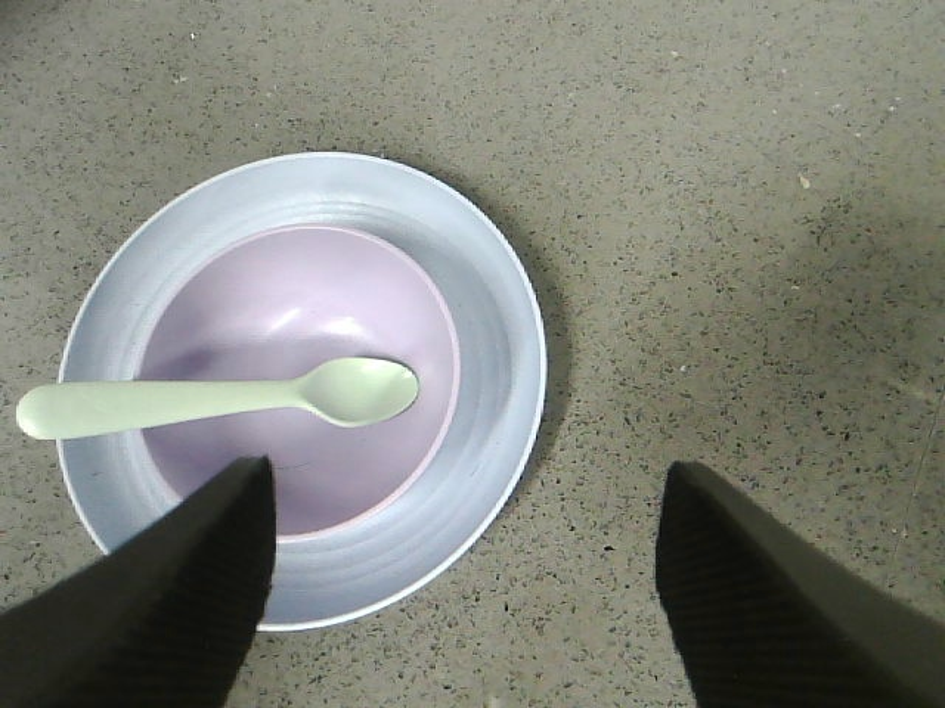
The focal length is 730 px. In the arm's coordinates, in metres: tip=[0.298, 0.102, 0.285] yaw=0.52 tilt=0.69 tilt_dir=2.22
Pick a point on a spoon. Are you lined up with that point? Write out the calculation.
Spoon: pixel (356, 391)
Where the gripper would land if it went straight down: (514, 545)
Error right in the picture ≈ -0.071 m
Error up in the picture ≈ 0.066 m
Picture right, in the arm's axes = (cos(yaw), sin(yaw)) = (cos(0.52), sin(0.52)) = (0.868, 0.497)
Picture up, in the arm's axes = (-sin(yaw), cos(yaw)) = (-0.497, 0.868)
Move = error right × picture right + error up × picture up = -0.071 × (0.868, 0.497) + 0.066 × (-0.497, 0.868) = (-0.094, 0.022) m
New position = tip + move = (0.298, 0.102) + (-0.094, 0.022) = (0.204, 0.124) m
Distance to move = √((-0.094)² + 0.022²) = 0.097 m
Lined up (within 0.02 m)? 0.097 ≥ 0.02, so no
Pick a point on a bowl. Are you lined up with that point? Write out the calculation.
Bowl: pixel (346, 564)
Where the gripper would land if it went straight down: (514, 545)
Error right in the picture ≈ -0.072 m
Error up in the picture ≈ -0.009 m
Picture right, in the arm's axes = (cos(yaw), sin(yaw)) = (cos(0.52), sin(0.52)) = (0.868, 0.497)
Picture up, in the arm's axes = (-sin(yaw), cos(yaw)) = (-0.497, 0.868)
Move = error right × picture right + error up × picture up = -0.072 × (0.868, 0.497) + (-0.009) × (-0.497, 0.868) = (-0.058, -0.044) m
New position = tip + move = (0.298, 0.102) + (-0.058, -0.044) = (0.240, 0.058) m
Distance to move = √((-0.058)² + (-0.044)²) = 0.073 m
Lined up (within 0.02 m)? 0.073 ≥ 0.02, so no
